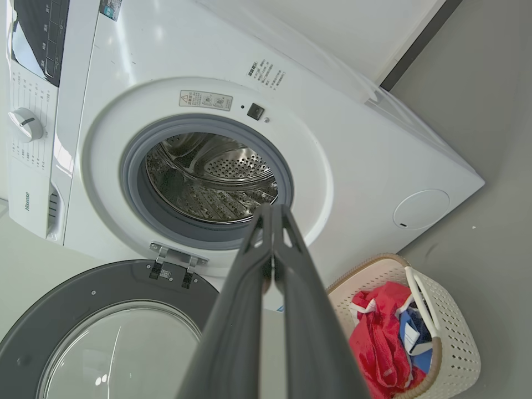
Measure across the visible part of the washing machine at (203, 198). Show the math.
True size ≈ 94.0 cm
Endpoints: (8, 198), (465, 198)
Size in the image = 465 - 8 = 457 px
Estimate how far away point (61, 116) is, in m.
0.433
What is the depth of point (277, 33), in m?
0.478
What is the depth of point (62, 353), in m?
0.475
